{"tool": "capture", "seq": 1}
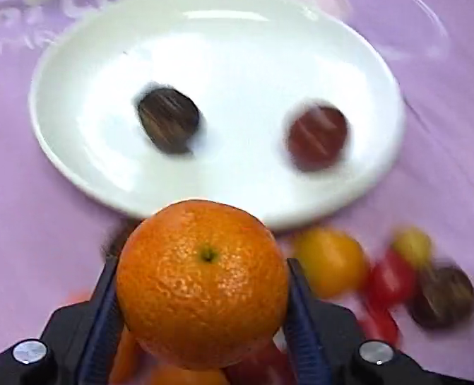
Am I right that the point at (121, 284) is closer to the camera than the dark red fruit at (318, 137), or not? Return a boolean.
true
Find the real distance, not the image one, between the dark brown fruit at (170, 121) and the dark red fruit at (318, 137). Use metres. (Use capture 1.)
0.086
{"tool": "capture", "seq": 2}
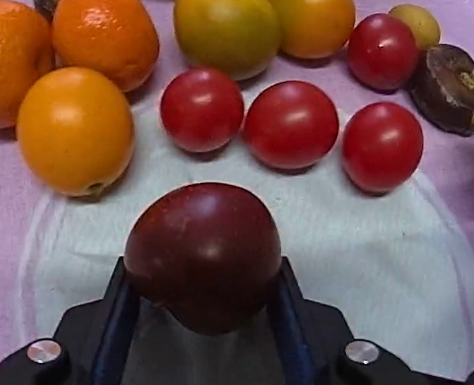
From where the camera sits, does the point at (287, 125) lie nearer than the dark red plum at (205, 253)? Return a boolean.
false
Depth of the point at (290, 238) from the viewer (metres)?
0.141
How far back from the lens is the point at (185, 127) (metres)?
0.133
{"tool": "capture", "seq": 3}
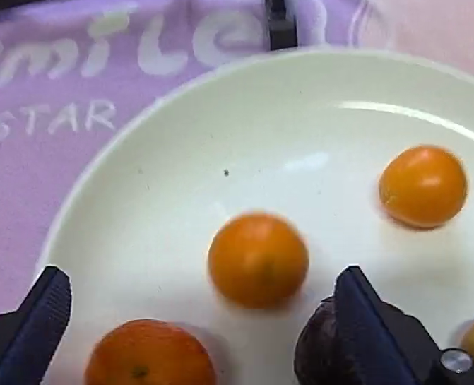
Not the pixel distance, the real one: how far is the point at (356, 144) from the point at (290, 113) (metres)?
0.037
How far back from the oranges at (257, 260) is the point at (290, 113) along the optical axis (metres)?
0.063
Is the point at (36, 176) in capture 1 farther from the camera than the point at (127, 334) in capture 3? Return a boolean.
true
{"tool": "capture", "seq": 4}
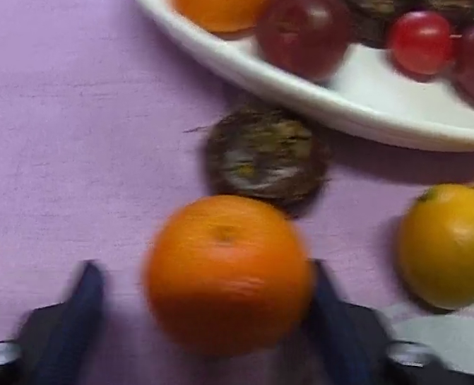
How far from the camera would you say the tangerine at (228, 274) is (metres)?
0.092
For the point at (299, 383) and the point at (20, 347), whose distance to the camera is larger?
point at (299, 383)
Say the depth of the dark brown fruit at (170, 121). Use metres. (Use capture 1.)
0.246
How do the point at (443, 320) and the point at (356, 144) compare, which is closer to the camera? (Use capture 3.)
point at (443, 320)
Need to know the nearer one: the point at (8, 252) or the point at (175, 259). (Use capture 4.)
point at (175, 259)
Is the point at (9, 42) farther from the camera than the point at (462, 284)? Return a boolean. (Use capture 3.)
true
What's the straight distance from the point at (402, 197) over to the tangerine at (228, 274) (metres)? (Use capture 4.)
0.092
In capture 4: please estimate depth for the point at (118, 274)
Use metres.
0.125
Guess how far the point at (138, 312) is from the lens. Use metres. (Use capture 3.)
0.171
